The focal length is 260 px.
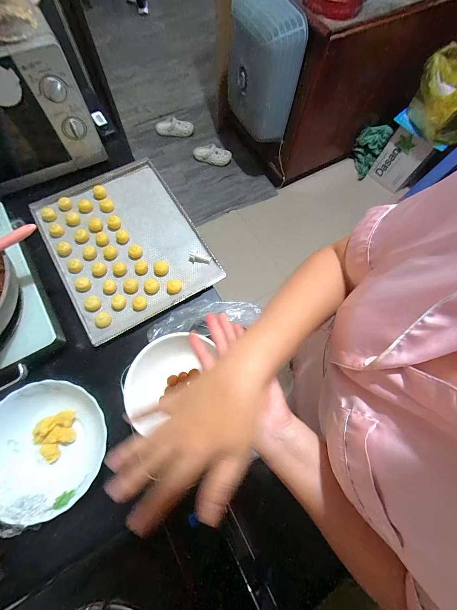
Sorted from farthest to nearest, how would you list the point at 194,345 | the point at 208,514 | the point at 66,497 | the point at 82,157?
the point at 82,157
the point at 66,497
the point at 194,345
the point at 208,514

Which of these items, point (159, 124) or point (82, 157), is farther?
point (159, 124)

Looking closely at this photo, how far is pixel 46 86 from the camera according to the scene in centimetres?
49.7

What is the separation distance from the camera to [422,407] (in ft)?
0.60

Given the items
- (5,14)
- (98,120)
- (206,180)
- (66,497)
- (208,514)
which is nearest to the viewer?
(208,514)

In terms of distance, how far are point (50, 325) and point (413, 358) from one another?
0.56 metres

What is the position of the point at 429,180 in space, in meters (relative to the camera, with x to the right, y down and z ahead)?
(1.078, -0.668, 1.401)

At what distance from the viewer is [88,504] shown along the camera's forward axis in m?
0.49

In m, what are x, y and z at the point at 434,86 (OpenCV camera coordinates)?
(0.868, -0.921, 1.102)

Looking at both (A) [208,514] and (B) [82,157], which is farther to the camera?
(B) [82,157]

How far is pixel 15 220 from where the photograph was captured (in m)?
0.56

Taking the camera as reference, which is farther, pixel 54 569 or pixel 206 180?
pixel 206 180

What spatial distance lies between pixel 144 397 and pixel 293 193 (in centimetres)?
168.5

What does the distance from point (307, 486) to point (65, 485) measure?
38.9 centimetres

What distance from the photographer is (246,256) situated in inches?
74.58

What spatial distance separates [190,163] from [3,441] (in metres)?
2.04

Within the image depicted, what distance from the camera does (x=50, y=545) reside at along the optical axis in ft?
1.42

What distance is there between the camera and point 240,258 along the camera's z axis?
1.90 metres

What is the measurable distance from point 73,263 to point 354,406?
58.6 centimetres

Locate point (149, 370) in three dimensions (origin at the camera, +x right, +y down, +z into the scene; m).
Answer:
(-0.142, 0.117, 0.468)

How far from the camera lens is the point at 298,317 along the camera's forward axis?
29.5 cm

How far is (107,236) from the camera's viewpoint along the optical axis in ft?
1.97

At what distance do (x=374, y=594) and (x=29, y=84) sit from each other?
35.36 inches
